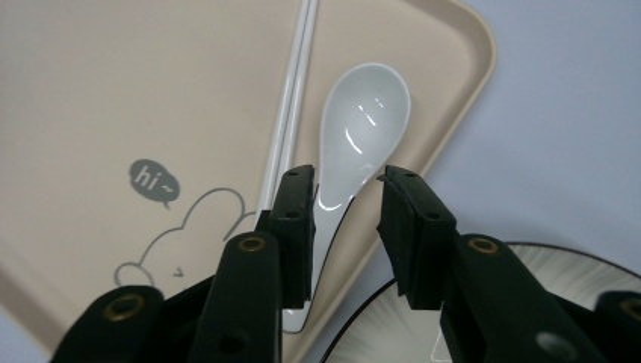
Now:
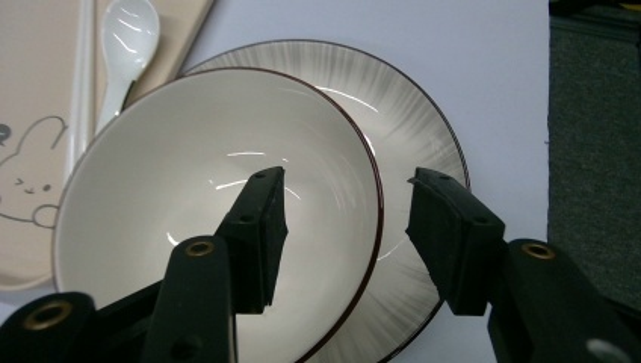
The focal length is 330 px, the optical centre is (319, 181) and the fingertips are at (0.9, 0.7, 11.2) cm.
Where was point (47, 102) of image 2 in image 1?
[226, 174]
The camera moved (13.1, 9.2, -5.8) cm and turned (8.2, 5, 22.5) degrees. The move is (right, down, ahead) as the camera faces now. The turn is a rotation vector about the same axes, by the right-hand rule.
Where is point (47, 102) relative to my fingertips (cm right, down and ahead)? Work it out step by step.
In image 1: (226, 174)
Lens distortion: small
Without the rotation = (226, 174) rotated by (-8.2, -5, -22.5) degrees = (207, 264)
Parallax in y = 264 - 102 = 162 px
Pixels from centre = 264 - 181 = 83 px
Depth = (focal length * move down - pixels from centre * move ahead) / parallax = (330 * 9.2 - 83 * (-5.8)) / 162 = (3036 - (-481.4)) / 162 = 3517.4 / 162 = 21.7 cm
Right of the camera ~ -18.1 cm
Down from the camera ~ -5.3 cm
Offset = (right, down, depth) - fingertips = (-18.1, -5.3, 21.7) - (0.9, 0.7, 11.2) = (-19.0, -6.0, 10.5) cm
If I closed now, would that point be between the fingertips? no
